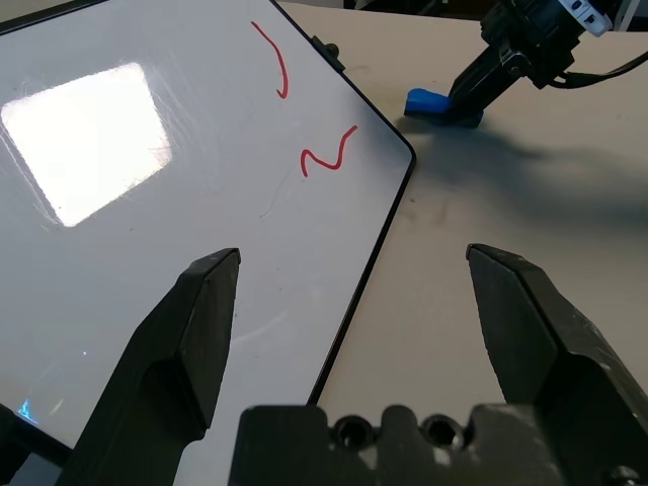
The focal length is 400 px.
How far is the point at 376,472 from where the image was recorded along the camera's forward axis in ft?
0.18

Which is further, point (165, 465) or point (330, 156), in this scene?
point (330, 156)

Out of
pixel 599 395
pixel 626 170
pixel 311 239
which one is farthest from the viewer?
pixel 626 170

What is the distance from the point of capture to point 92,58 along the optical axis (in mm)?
178

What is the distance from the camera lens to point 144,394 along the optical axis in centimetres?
7.0

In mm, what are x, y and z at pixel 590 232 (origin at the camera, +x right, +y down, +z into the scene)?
(177, -9, 263)

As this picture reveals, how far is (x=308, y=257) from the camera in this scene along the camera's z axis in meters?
0.21

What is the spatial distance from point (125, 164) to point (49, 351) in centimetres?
8.1

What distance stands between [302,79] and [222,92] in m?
0.07

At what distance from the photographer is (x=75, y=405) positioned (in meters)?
0.12

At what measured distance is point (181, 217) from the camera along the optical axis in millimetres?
175

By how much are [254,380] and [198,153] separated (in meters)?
0.11

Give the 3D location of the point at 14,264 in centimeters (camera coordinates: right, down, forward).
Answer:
(-10.1, 0.6, 12.9)

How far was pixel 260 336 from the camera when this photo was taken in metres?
0.18

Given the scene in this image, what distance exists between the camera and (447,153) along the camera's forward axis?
340mm

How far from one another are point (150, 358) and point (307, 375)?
12.0 centimetres

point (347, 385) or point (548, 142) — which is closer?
point (347, 385)

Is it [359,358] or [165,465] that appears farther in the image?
[359,358]

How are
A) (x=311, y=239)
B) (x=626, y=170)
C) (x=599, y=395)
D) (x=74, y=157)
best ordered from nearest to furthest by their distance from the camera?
(x=599, y=395) < (x=74, y=157) < (x=311, y=239) < (x=626, y=170)

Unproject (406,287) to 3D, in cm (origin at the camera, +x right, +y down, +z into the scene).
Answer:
(4.8, 2.4, 23.2)

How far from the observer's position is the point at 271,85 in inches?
9.77

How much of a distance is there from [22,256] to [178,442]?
94 millimetres

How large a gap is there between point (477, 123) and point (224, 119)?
247mm
